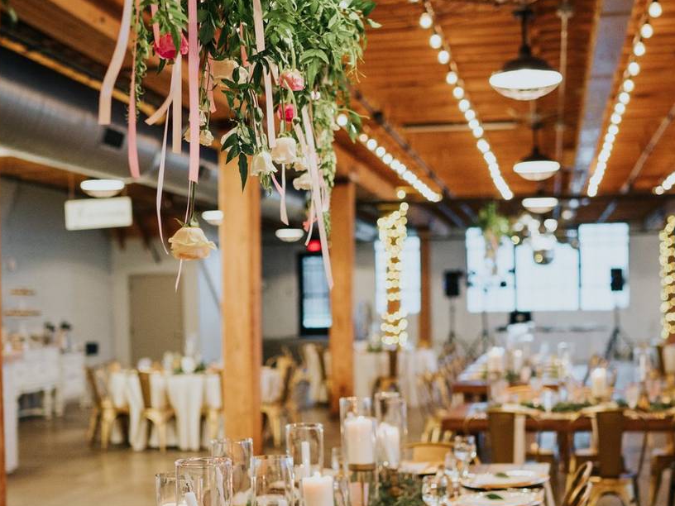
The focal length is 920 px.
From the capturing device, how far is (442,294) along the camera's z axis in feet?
79.0

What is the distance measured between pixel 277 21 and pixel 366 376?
38.1 ft

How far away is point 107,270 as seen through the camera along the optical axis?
18.4 m

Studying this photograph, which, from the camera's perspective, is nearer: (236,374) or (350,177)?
(236,374)

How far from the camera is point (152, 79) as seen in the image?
6.59m

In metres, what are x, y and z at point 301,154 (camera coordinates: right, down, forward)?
(-0.10, -0.27, 2.56)

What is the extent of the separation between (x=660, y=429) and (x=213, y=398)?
16.2 ft

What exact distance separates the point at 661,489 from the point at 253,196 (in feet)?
13.7

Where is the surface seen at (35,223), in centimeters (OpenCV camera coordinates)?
(-508, -49, 1549)

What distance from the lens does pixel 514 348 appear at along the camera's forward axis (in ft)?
41.2

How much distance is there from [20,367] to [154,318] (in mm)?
6131

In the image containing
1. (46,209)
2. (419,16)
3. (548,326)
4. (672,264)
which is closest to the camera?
(419,16)

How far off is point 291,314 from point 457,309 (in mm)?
4333

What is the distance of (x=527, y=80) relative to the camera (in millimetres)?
4279

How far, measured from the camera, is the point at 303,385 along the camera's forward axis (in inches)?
487

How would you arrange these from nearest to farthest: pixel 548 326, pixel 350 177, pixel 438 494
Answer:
pixel 438 494
pixel 350 177
pixel 548 326

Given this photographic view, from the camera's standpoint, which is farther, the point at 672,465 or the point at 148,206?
the point at 148,206

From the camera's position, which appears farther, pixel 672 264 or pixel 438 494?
pixel 672 264

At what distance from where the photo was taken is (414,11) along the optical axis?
6.29 metres

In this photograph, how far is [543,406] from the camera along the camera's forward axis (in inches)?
275

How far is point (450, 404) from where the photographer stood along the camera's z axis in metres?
9.70

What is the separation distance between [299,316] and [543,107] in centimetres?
1433

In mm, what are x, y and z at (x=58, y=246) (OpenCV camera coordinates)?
(-4903, -109, 16192)
